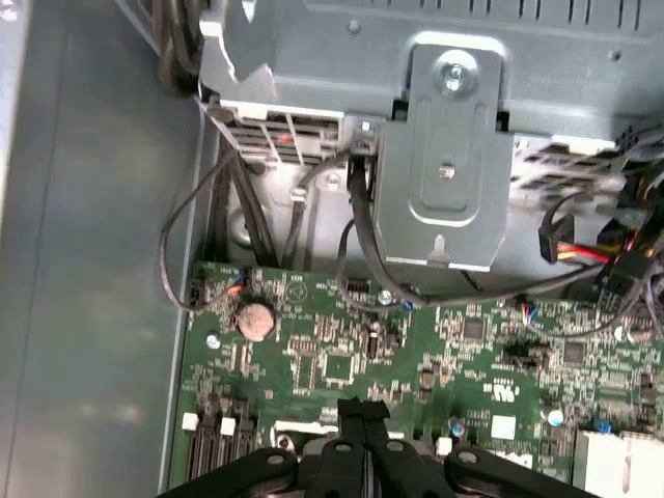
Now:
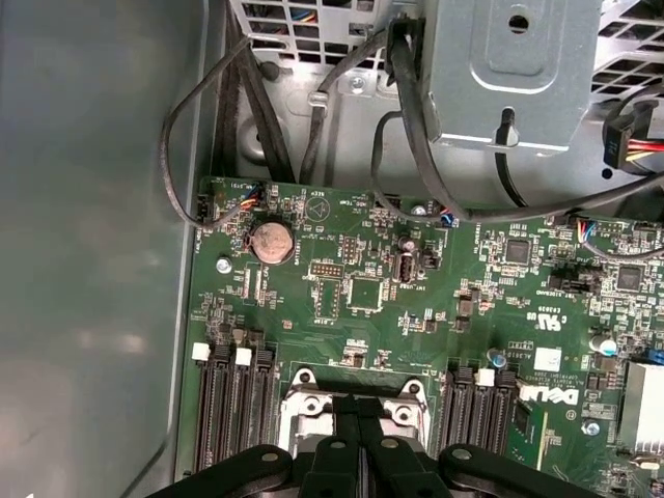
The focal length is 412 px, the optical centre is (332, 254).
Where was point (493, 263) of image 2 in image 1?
[452, 340]
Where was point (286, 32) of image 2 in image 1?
[269, 146]
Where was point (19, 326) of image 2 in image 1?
[40, 426]
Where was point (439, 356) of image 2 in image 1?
[405, 423]
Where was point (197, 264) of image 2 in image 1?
[189, 340]
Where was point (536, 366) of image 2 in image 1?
[493, 434]
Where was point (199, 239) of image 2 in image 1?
[192, 317]
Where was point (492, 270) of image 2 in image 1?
[451, 346]
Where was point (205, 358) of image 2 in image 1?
[194, 427]
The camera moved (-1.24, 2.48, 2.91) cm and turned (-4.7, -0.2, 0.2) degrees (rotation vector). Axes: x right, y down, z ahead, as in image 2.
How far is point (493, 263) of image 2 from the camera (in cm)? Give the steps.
In image 1: (452, 340)
Lens distortion: small
Corrected for the turn = (452, 340) rotated by (4.7, 0.2, -0.2) degrees = (452, 305)
Parallax in y = 305 − 263 = 42 px
Pixels from centre = 305 − 254 = 51 px
Depth = (focal length × move down − pixels from centre × move ahead) ÷ parallax = (412 × 2.48 − 51 × 2.91) ÷ 42 = (1021.76 − 148.41) ÷ 42 = 873.35 ÷ 42 = 20.8 cm
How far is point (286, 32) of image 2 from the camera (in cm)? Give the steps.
In image 1: (269, 146)
Lens distortion: small
Corrected for the turn = (269, 146) rotated by (4.7, 0.2, -0.2) degrees = (268, 109)
Parallax in y = 109 − 32 = 77 px
Pixels from centre = 109 − 254 = -145 px
Depth = (focal length × move down − pixels from centre × move ahead) ÷ parallax = (412 × 2.48 − (-145) × 2.91) ÷ 77 = (1021.76 − (-421.95)) ÷ 77 = 1443.71 ÷ 77 = 18.7 cm
